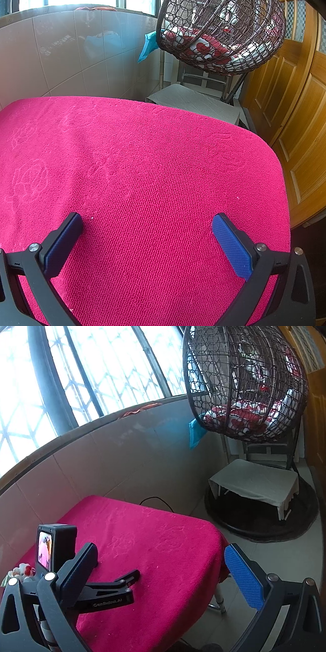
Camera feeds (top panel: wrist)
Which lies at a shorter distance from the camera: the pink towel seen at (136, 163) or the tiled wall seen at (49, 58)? The pink towel
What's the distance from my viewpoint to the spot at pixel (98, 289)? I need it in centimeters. ~7.1 centimeters
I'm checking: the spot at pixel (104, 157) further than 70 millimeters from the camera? Yes
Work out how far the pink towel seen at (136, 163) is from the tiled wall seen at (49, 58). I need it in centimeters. ~52.6 centimeters
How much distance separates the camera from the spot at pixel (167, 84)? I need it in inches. ~70.1 inches
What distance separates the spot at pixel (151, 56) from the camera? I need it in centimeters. ~120.1 centimeters
